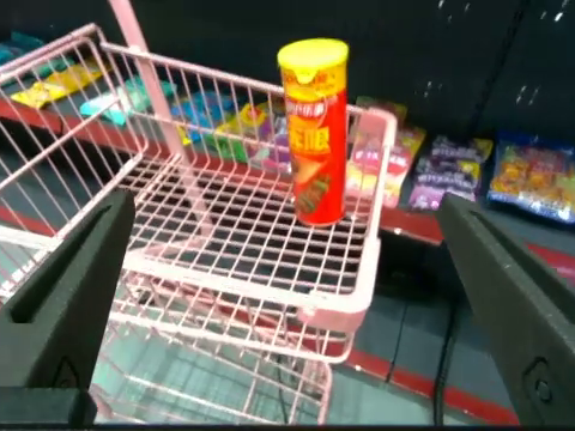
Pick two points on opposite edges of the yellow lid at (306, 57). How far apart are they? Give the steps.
Actual size ≈ 6.9 cm
Edge pixels: (279, 62), (348, 50)
Size in pixels = √((348 − 279)² + (62 − 50)²) = 70 px
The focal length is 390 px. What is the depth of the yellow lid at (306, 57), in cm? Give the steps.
Depth = focal length × actual size / size in pixels = 390 × 6.9 / 70 = 38.4 cm
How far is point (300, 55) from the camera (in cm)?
38.4
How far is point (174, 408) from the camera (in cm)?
92.1
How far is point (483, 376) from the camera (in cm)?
87.1
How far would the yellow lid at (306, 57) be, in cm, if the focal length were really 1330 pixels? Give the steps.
Depth = focal length × actual size / size in pixels = 1330 × 6.9 / 70 = 131.1 cm
